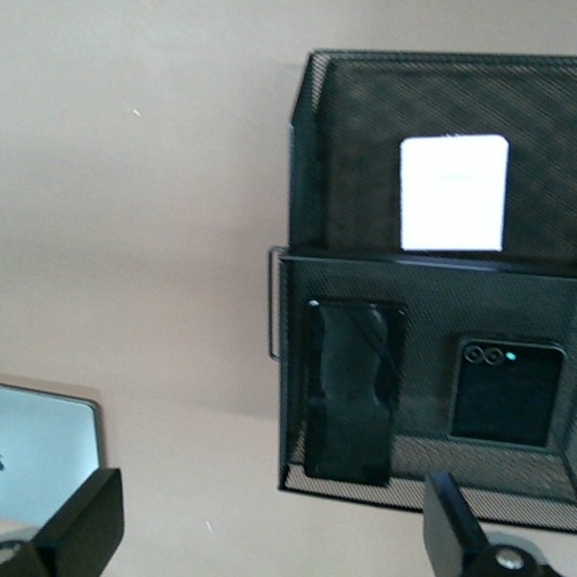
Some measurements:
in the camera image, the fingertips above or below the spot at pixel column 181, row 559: above
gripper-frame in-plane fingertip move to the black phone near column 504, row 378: 15.3 centimetres right; 2.4 centimetres down
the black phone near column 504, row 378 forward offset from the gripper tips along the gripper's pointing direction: 20.7 centimetres
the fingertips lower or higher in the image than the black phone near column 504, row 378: lower
